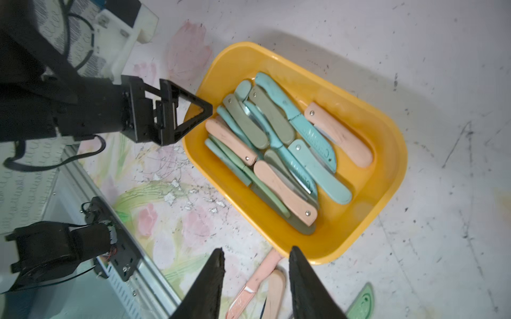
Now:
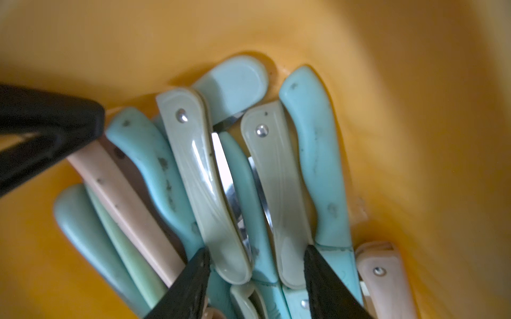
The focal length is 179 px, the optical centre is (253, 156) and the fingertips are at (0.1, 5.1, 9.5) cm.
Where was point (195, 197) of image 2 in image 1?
[240, 122]
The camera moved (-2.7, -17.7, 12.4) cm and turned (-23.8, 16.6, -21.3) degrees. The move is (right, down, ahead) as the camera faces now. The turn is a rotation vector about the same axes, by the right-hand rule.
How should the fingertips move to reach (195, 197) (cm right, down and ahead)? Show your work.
In image 1: (240, 122)
Lens distortion: small
Corrected for the turn = (240, 122) rotated by (23.8, -16.6, 21.3) degrees = (211, 14)
Parallax in y = 14 − 197 = -183 px
Pixels from centre = 14 − 156 = -142 px
Depth = (focal length × move down − pixels from centre × move ahead) ÷ parallax = (179 × (-17.7) − (-142) × 12.4) ÷ (-183) = (-3168.3 − (-1760.8)) ÷ (-183) = -1407.5 ÷ (-183) = 7.7 cm
Right of the camera ≈ -2.5 cm
Down from the camera ≈ 1.6 cm
From the fingertips = (right, down, depth) − fingertips = (-2.5, 1.6, 7.7) − (0.1, 5.1, 9.5) = (-2.6, -3.5, -1.8) cm
If I closed now, would that point be between the fingertips? no
